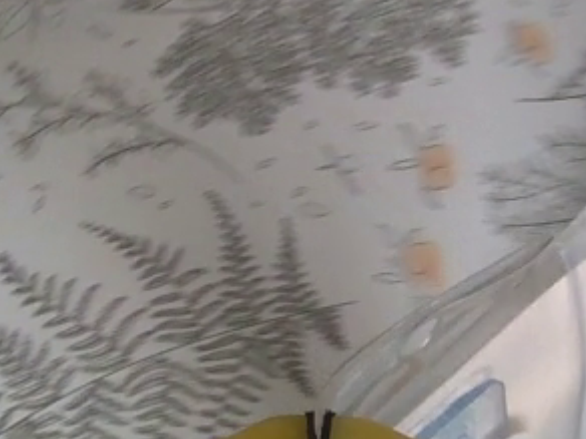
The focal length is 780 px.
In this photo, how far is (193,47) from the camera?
0.278 metres

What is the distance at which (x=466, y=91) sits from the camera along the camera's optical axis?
28.8 cm

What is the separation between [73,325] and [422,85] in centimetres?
14.9

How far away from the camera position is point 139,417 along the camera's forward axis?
26.2 centimetres

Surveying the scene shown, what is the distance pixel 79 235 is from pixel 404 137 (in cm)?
11.9

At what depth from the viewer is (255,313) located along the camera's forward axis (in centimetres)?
27.0

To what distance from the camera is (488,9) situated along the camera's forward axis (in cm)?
29.3

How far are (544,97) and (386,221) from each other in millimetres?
78

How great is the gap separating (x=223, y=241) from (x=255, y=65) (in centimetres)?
6.5

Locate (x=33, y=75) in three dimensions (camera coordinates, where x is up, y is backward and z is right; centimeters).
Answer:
(5.1, -27.1, -9.1)

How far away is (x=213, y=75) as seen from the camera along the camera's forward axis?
10.94 inches

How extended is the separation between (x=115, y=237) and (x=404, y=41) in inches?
4.98

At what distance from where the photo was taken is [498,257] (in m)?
0.281

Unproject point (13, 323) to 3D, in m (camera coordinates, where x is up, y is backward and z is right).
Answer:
(-0.034, -0.261, -0.092)

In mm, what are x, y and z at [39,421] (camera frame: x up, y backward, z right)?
(-65, -258, -82)

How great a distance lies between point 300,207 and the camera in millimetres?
276

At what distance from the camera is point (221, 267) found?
0.270 metres

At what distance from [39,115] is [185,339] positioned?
9.2cm
